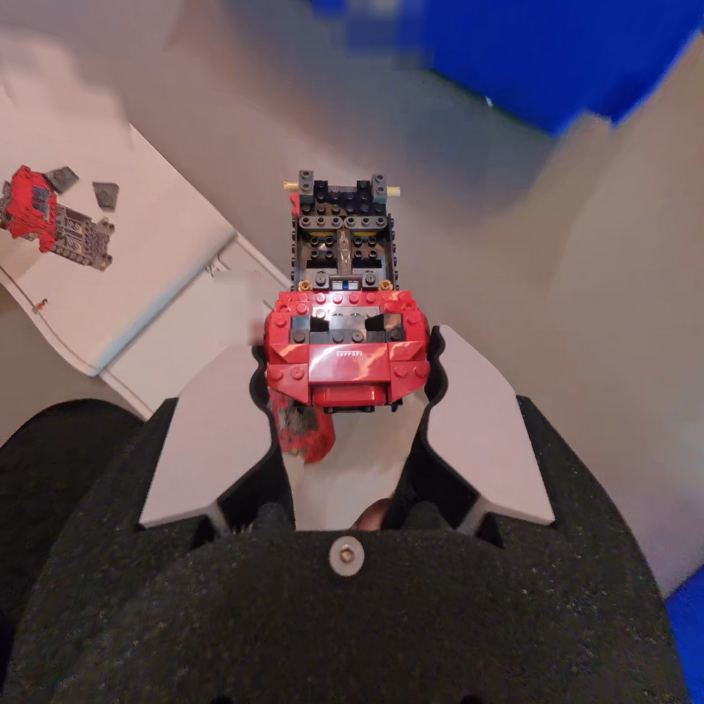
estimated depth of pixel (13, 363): 19.0 cm
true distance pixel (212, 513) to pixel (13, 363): 23.0 cm
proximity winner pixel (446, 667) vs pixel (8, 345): pixel (446, 667)
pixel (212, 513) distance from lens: 6.0 cm
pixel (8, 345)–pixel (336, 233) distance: 22.2 cm
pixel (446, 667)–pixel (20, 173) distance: 31.2 cm
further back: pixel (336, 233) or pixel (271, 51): pixel (271, 51)
